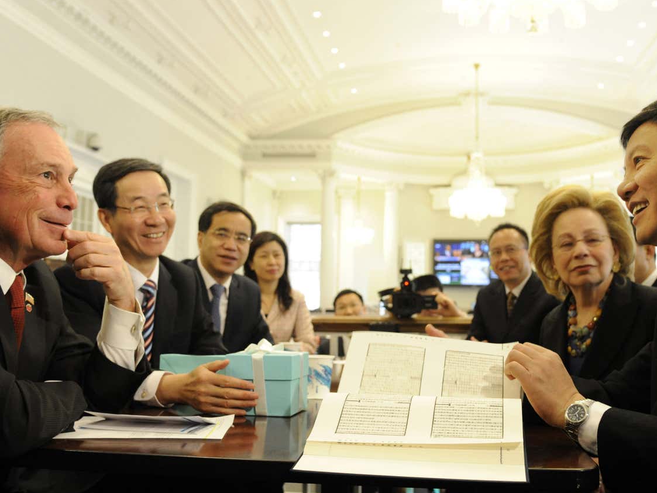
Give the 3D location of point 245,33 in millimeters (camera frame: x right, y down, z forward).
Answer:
(-863, -2215, 6345)

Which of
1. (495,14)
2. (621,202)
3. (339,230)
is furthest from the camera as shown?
(339,230)

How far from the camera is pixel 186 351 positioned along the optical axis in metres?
2.01

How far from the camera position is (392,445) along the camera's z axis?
1019 millimetres

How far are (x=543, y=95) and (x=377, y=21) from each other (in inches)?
131

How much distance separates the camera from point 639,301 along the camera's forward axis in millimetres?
1776

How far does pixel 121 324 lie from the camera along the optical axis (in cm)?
139

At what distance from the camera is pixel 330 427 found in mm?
1097

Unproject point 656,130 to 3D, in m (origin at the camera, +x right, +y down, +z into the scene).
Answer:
(0.67, -0.24, 1.25)

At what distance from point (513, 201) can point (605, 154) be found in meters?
1.95

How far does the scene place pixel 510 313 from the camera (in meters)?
3.27

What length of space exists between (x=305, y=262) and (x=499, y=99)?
580cm

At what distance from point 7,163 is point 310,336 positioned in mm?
2405

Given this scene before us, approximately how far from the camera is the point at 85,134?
5429 mm

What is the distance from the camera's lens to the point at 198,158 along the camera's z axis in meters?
8.00

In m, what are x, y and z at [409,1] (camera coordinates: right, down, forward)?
(0.81, -2.44, 6.10)

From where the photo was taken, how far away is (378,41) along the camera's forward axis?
23.1 ft

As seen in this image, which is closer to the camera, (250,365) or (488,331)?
(250,365)

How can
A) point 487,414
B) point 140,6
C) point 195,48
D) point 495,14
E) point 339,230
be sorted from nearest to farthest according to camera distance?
point 487,414 < point 495,14 < point 140,6 < point 195,48 < point 339,230

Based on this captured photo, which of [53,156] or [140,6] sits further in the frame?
[140,6]

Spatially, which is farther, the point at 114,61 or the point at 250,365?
the point at 114,61

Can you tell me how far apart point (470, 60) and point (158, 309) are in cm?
654

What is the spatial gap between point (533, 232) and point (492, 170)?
32.4 feet
